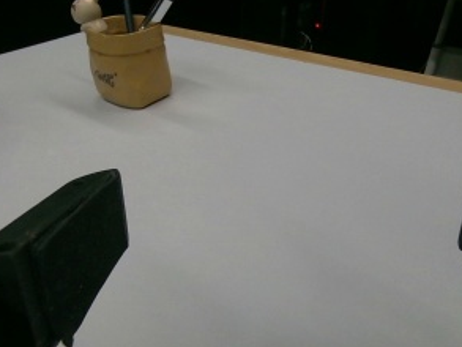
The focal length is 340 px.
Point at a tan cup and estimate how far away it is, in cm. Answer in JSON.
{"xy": [128, 54], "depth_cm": 32.6}
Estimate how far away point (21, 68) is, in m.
0.46
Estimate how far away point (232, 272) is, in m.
0.19
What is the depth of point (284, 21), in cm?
171.0
